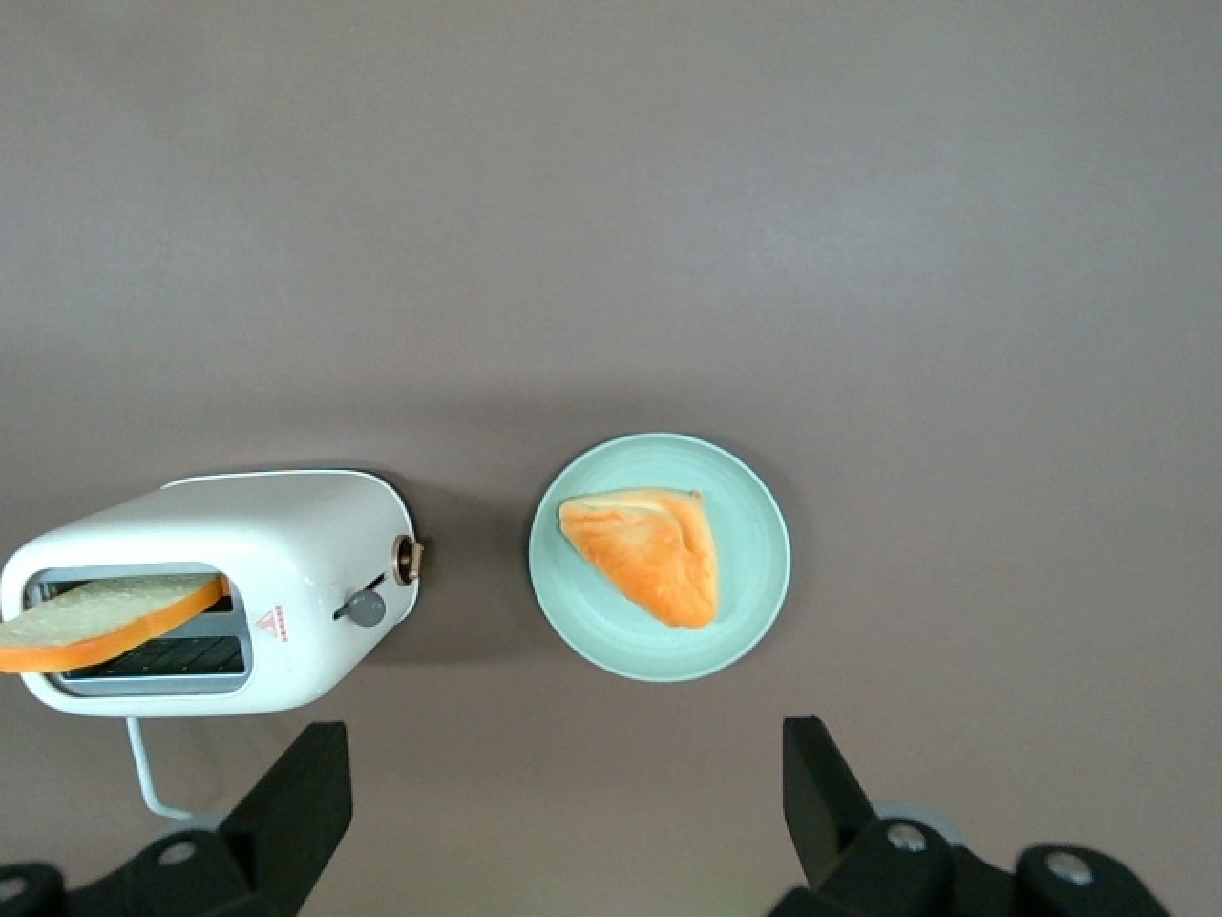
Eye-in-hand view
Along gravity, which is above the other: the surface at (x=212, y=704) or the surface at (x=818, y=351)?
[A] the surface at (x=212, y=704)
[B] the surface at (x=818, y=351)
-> [A] the surface at (x=212, y=704)
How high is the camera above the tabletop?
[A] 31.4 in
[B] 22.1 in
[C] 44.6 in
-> [B] 22.1 in
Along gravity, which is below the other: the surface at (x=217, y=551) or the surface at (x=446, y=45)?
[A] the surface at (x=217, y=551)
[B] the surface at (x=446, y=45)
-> [B] the surface at (x=446, y=45)
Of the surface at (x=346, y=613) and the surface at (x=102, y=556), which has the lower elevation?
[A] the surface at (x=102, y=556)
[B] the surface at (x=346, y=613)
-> [B] the surface at (x=346, y=613)
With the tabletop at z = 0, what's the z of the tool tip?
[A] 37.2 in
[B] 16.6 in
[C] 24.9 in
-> [B] 16.6 in
